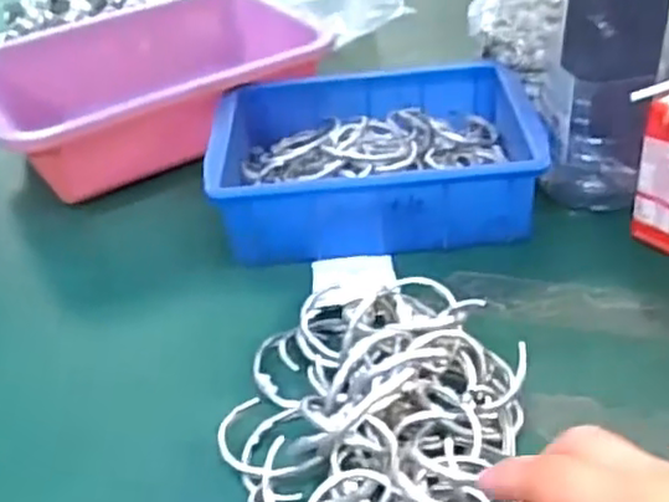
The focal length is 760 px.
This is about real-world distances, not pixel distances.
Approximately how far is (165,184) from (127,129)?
7.7 cm

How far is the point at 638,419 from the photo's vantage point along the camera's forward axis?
412mm

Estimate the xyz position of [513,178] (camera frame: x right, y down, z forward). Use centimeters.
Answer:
(12.5, -5.1, 52.9)

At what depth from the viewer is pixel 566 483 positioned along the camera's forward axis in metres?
0.26

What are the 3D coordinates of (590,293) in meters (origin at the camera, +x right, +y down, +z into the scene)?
(0.172, 0.029, 0.506)

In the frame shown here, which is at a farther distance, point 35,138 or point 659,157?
point 35,138

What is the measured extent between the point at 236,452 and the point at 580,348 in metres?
0.22

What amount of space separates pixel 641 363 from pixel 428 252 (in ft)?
0.58

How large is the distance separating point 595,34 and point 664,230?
0.15 meters

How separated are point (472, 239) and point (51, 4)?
0.64 meters

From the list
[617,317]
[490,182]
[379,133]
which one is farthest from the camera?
[379,133]

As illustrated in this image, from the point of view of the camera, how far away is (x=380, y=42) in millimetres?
967

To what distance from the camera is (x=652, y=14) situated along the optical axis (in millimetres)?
531

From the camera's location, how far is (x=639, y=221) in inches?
21.04

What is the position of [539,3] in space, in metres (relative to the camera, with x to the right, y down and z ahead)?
(0.185, -0.224, 0.682)

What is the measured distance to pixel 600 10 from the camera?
0.55 meters

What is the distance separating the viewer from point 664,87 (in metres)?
0.48

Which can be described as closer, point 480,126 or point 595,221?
point 595,221

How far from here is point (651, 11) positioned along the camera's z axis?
53.1 centimetres

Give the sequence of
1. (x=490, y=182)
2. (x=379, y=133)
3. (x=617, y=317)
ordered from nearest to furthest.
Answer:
(x=617, y=317) → (x=490, y=182) → (x=379, y=133)

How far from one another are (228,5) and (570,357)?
1.741ft

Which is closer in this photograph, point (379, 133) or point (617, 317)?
point (617, 317)

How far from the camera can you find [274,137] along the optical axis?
672 millimetres
